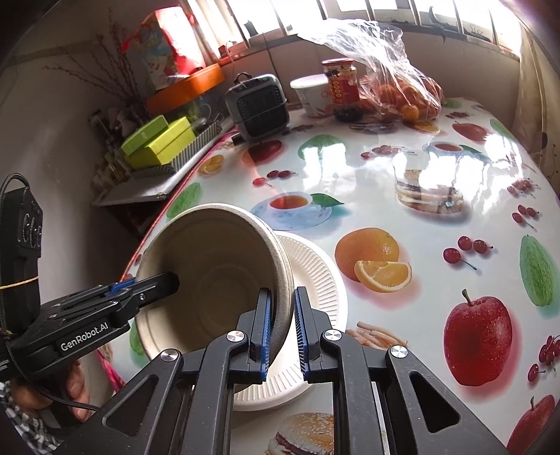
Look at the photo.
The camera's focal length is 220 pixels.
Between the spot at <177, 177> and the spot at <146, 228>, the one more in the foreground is the spot at <177, 177>.
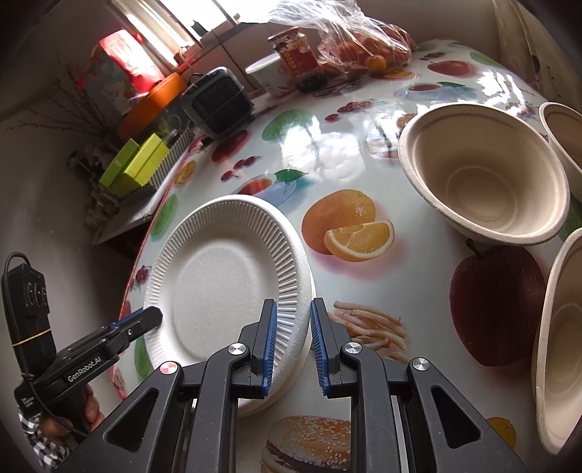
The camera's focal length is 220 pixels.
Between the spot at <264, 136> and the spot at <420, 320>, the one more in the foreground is the spot at <420, 320>.
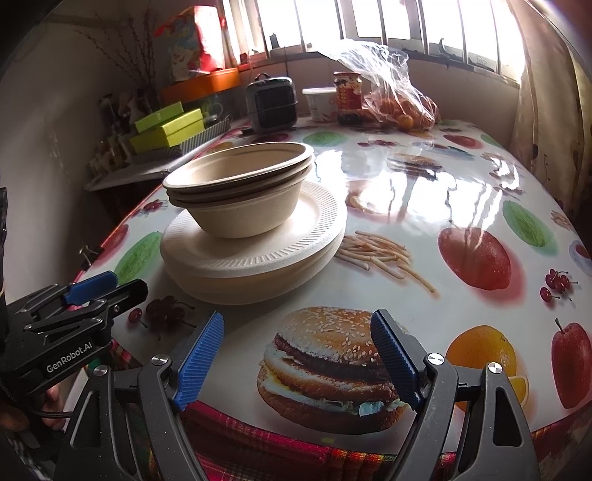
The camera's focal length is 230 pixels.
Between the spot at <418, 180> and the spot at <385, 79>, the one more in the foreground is the spot at <418, 180>.
